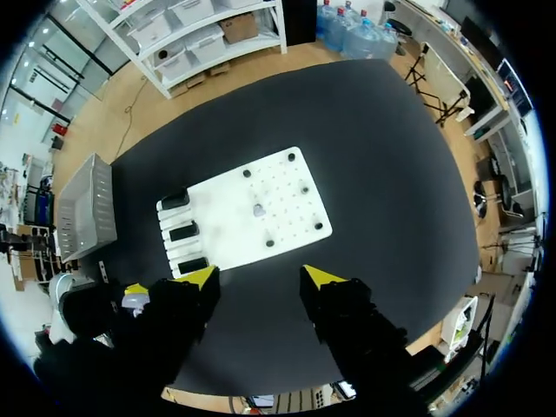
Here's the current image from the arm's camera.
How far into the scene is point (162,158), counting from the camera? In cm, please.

Around 35.0 cm.

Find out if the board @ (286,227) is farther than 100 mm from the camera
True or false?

true

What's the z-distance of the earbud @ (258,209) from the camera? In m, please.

0.268 m from the camera.

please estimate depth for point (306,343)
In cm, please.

Roughly 25.4 cm.

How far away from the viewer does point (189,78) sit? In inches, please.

About 50.4 in.

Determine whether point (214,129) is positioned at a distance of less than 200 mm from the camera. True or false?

false

